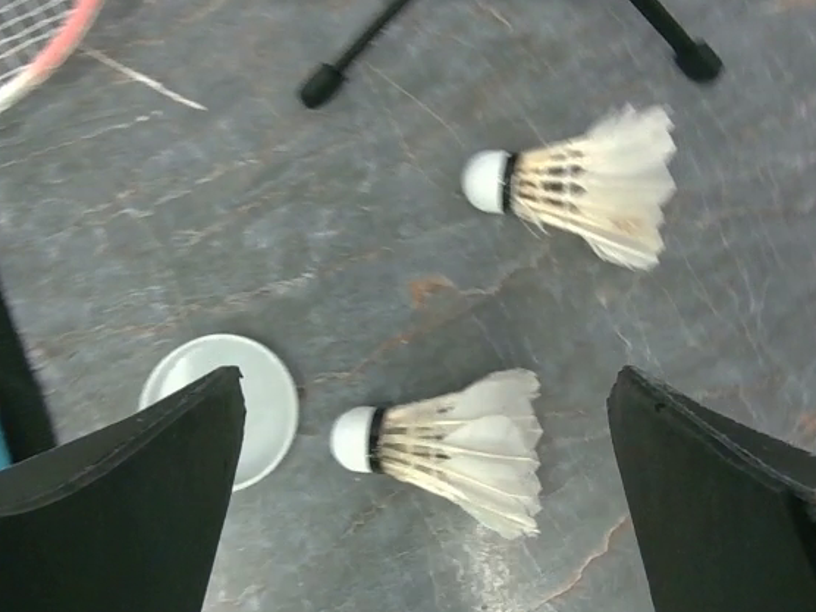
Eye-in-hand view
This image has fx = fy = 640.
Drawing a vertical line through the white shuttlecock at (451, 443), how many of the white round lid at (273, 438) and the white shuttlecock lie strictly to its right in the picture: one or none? none
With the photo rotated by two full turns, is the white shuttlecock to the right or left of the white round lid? right
